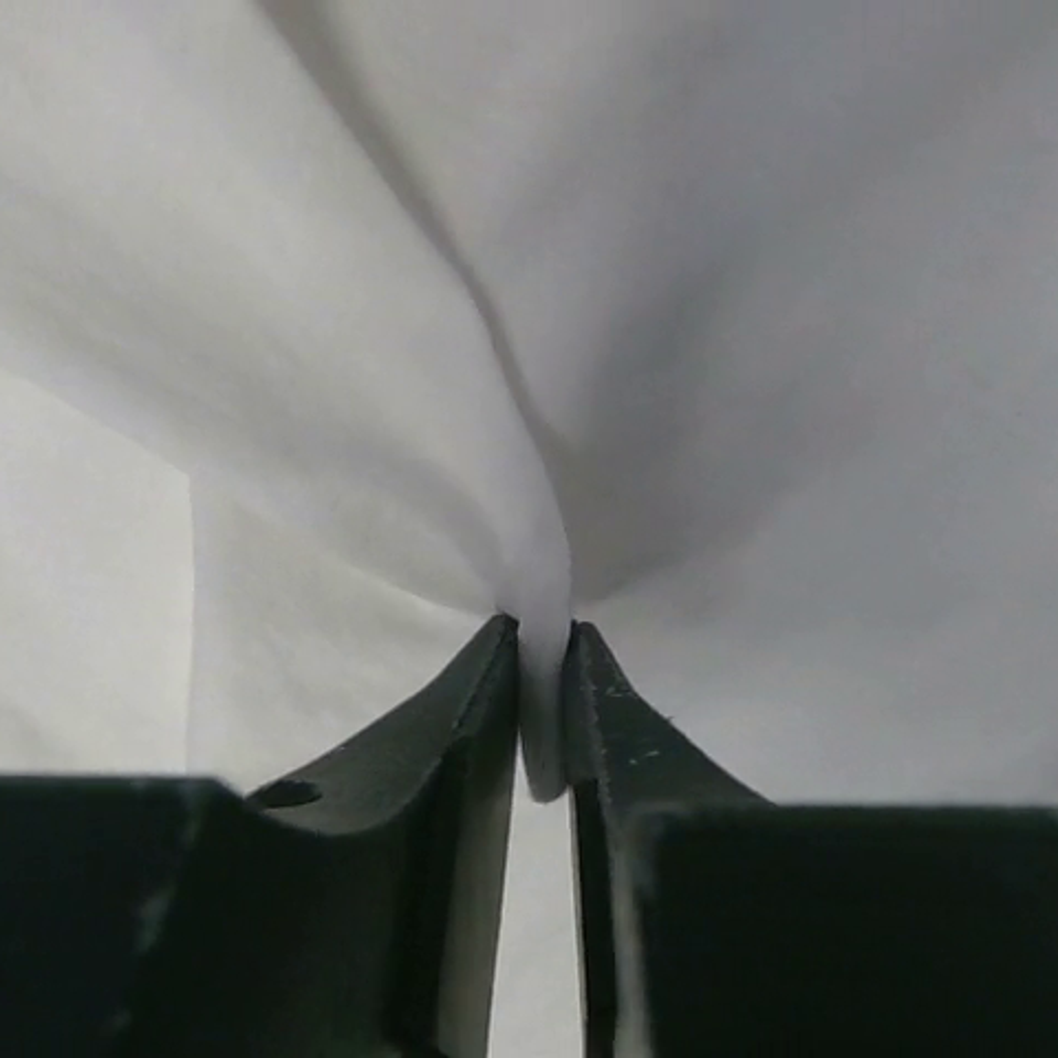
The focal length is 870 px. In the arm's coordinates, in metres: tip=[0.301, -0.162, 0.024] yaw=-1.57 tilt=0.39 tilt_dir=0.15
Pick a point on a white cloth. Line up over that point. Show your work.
White cloth: at (847, 329)
Going straight down, the gripper lands at: (542, 637)
Offset right in the image ≈ 0.046 m
Offset up in the image ≈ 0.052 m
Image right, in the arm's axes = (cos(yaw), sin(yaw)) = (cos(-1.57), sin(-1.57)) = (0.001, -1.000)
Image up, in the arm's axes = (-sin(yaw), cos(yaw)) = (1.000, 0.001)
Move = offset right × image right + offset up × image up = 0.046 × (0.001, -1.000) + 0.052 × (1.000, 0.001) = (0.052, -0.046) m
Goal = tip + move = (0.301, -0.162) + (0.052, -0.046) = (0.353, -0.208) m
Length of the move = √(0.052² + (-0.046)²) = 0.069 m
Lined up already (within 0.02 m)? 0.069 ≥ 0.02, so no
